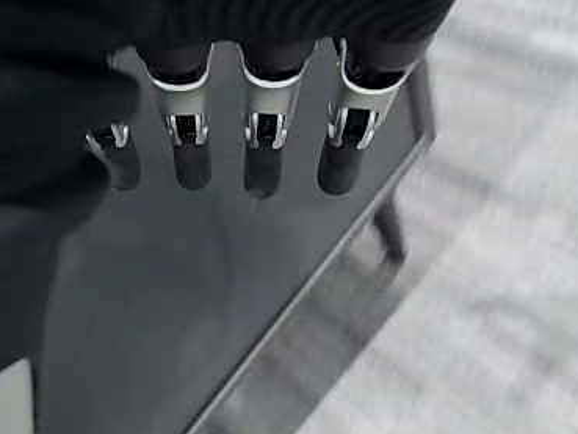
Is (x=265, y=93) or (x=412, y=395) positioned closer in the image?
(x=265, y=93)

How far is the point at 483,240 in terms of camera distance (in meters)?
0.64

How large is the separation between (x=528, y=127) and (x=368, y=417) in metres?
0.41

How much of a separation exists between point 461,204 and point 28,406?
0.66 metres

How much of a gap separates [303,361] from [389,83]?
55.6cm

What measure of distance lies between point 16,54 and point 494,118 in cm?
72.8

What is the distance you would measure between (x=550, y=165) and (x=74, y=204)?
2.247 feet

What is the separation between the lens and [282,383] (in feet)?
2.10

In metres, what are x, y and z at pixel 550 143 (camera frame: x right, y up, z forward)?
(0.311, 0.083, 0.668)

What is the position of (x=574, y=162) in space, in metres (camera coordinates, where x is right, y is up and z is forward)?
(0.328, 0.058, 0.646)

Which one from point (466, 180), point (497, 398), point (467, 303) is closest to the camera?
point (497, 398)

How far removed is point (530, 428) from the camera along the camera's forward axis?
0.53 meters

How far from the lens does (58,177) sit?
2.22 inches

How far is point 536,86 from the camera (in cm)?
71.0

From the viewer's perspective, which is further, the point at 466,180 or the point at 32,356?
the point at 466,180

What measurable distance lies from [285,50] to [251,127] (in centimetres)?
3.7

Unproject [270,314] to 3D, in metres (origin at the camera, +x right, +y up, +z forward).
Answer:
(-0.015, -0.077, 0.388)

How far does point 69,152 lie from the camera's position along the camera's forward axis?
0.06 m

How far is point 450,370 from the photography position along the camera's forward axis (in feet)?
1.90

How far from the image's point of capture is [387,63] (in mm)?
118

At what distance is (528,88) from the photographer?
0.71m

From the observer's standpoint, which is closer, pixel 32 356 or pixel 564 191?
pixel 32 356

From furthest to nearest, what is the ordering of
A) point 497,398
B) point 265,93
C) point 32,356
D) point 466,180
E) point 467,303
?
point 466,180 → point 467,303 → point 497,398 → point 265,93 → point 32,356
